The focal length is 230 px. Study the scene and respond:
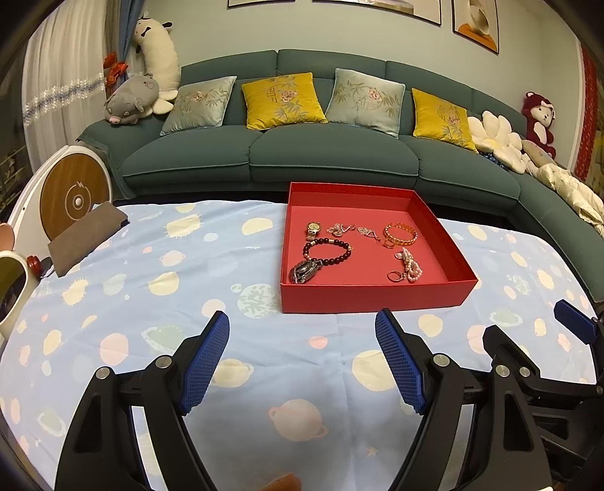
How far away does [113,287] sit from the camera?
0.26m

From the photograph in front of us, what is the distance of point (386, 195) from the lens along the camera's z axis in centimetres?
41.6

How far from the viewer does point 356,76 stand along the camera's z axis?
1.03 meters

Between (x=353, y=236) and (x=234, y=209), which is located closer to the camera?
(x=353, y=236)

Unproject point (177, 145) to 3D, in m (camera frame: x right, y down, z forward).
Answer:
(-0.589, -0.509, 0.898)

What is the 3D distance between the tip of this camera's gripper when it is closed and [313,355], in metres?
0.11

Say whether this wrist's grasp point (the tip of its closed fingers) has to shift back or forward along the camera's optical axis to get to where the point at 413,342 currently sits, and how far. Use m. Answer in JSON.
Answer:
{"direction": "back", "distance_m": 0.048}

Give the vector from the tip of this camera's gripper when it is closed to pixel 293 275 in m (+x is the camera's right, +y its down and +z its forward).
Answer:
(-0.012, -0.009, 0.153)

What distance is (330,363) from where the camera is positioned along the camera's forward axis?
21.2cm

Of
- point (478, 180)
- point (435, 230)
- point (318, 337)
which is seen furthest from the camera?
point (478, 180)

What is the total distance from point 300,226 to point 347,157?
1.969 feet

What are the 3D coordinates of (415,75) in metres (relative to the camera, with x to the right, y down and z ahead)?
(0.742, -1.182, 1.079)

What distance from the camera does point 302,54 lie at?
1095 millimetres

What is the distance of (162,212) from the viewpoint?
0.41 meters

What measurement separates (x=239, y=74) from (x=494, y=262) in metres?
1.62

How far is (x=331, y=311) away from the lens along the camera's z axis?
0.26 metres

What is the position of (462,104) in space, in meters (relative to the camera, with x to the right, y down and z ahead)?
(1.122, -1.056, 1.111)

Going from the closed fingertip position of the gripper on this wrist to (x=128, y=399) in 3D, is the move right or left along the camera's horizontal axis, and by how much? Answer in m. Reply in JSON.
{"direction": "left", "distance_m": 0.064}

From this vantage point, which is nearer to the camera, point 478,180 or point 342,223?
point 342,223

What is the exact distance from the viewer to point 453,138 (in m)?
1.00

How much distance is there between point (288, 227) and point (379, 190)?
0.20 meters

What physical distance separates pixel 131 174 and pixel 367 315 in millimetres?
1207

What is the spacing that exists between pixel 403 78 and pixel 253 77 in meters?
0.97

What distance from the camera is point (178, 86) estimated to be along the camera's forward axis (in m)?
1.20

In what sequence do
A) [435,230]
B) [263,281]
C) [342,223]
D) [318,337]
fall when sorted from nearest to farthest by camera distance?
[318,337], [263,281], [435,230], [342,223]

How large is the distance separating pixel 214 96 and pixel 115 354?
1351 millimetres

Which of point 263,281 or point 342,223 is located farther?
point 342,223
